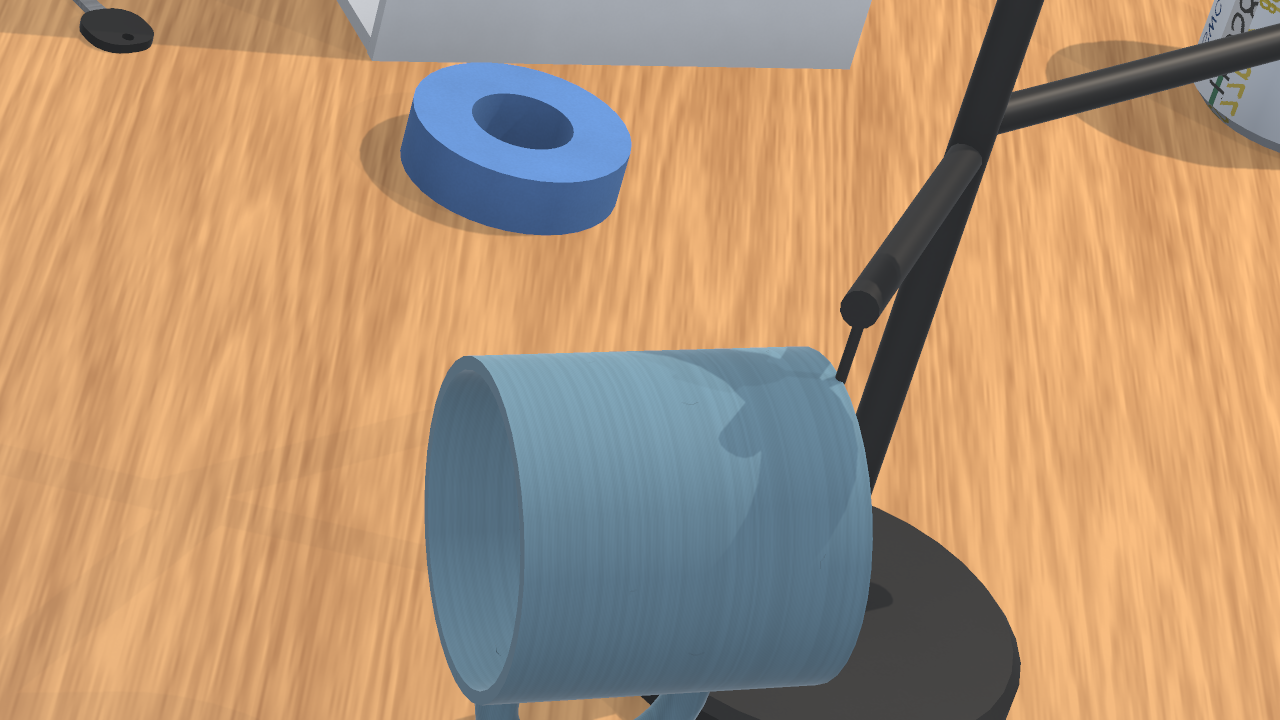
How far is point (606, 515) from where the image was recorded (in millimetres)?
771

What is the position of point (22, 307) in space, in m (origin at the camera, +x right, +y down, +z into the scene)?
(-0.169, -0.014, 1.016)

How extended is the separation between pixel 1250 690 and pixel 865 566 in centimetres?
25.3

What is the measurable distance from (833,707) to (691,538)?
0.17 metres

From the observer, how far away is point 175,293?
1041 millimetres

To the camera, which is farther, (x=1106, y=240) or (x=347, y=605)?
(x=1106, y=240)

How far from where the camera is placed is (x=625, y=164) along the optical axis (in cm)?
112.8

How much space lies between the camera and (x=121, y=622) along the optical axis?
91.4 centimetres

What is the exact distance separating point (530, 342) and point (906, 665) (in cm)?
17.0

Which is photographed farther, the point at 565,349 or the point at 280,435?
the point at 565,349

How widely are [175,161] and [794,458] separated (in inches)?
14.32

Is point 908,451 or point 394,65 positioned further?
point 394,65

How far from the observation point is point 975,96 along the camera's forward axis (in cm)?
88.1

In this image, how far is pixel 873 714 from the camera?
0.94 metres

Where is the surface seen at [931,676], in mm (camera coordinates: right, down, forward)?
(75, 82, 955)

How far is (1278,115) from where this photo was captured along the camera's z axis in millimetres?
1271

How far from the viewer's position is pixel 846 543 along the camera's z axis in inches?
31.05

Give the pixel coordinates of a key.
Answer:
(114, 28)
